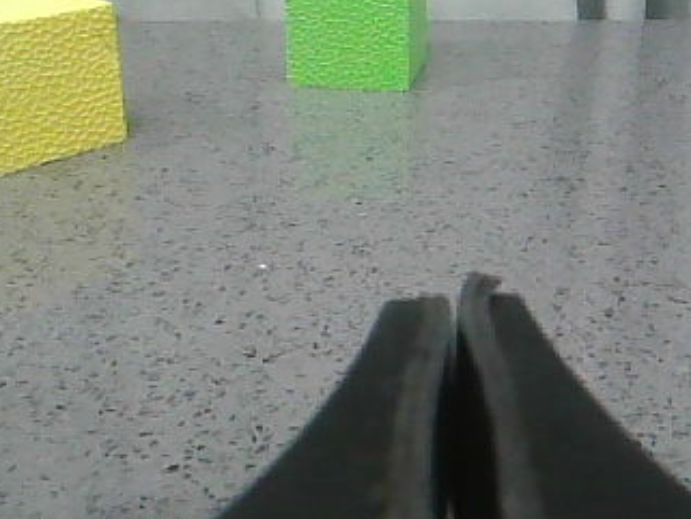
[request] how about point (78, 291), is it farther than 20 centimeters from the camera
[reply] Yes
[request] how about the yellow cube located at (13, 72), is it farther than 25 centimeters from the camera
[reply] Yes
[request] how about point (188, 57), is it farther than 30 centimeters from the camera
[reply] Yes
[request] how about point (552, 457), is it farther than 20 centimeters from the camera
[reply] No
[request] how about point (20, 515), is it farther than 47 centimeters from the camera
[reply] No
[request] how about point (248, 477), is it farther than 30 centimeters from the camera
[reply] No
